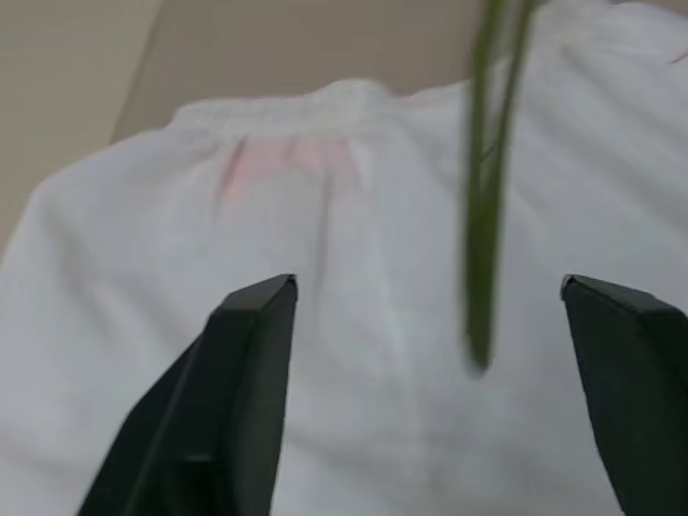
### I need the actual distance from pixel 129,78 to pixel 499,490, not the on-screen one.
35.4 cm

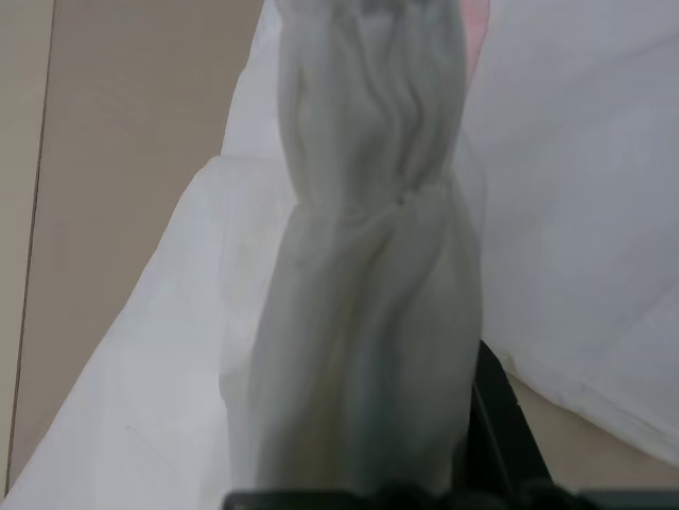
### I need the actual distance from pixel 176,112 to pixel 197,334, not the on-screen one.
11.3 cm

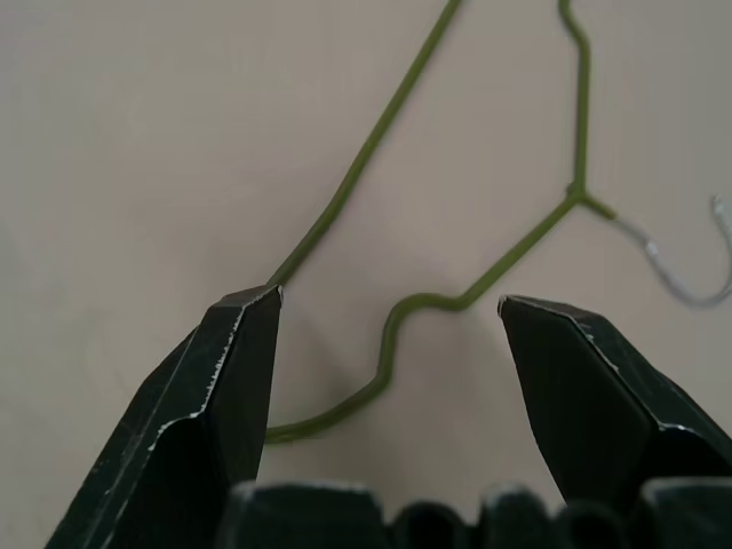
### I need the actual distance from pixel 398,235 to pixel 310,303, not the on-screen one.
3.8 cm

